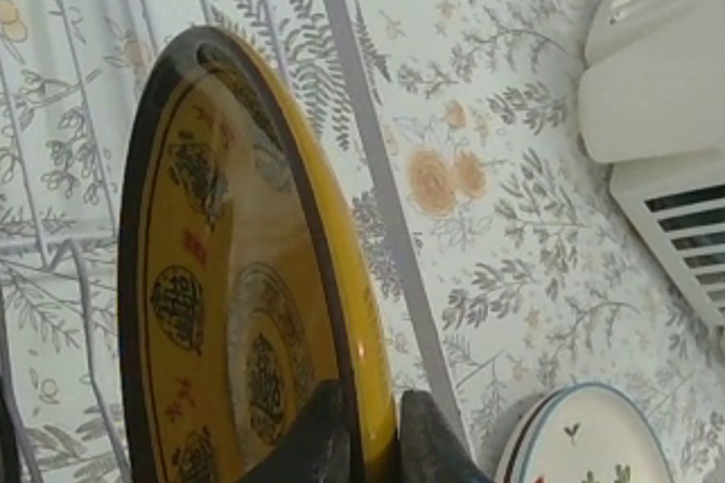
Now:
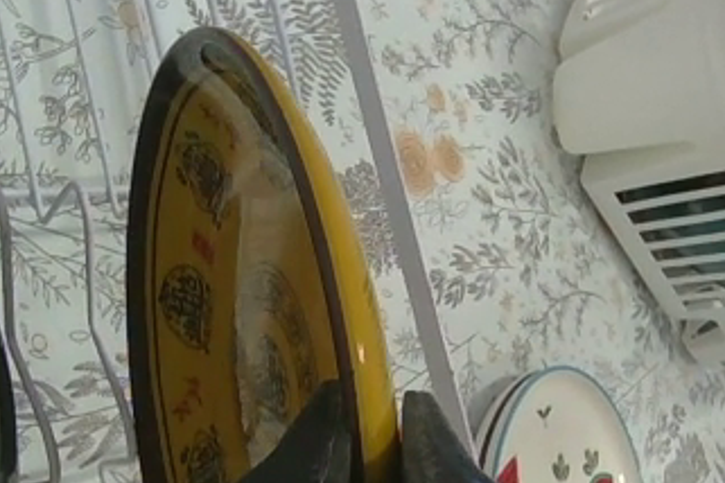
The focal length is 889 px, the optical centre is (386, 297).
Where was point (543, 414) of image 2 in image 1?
[570, 432]
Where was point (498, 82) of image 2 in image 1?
[520, 93]
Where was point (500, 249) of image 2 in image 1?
[525, 264]
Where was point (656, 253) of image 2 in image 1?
[689, 261]
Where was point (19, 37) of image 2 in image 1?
[24, 83]
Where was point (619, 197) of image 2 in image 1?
[650, 205]
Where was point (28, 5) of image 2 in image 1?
[32, 51]
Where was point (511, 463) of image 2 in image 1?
out of view
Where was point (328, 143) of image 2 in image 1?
[339, 165]
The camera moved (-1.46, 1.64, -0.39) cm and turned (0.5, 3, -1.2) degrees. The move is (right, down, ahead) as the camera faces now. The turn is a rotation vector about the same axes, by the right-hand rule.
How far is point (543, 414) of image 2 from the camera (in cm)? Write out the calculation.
In image 1: (570, 432)
Lens distortion: small
Without the rotation = (570, 432) rotated by (-0.5, -3, 1.2) degrees = (519, 442)
Shift in y = 442 - 414 = 28 px
Pixels from centre = 442 - 297 = 145 px
Depth = (focal length · move down - pixels from centre · move ahead) / shift = (889 · 1.64 - 145 · (-0.39)) / 28 = (1457.96 - (-56.55)) / 28 = 1514.51 / 28 = 54.1 cm
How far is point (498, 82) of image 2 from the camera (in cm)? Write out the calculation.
In image 1: (520, 93)
Lens distortion: small
Without the rotation = (520, 93) rotated by (-0.5, -3, 1.2) degrees = (477, 105)
Shift in y = 105 - 82 = 23 px
Pixels from centre = 105 - 297 = -192 px
Depth = (focal length · move down - pixels from centre · move ahead) / shift = (889 · 1.64 - (-192) · (-0.39)) / 23 = (1457.96 - 74.88) / 23 = 1383.08 / 23 = 60.1 cm
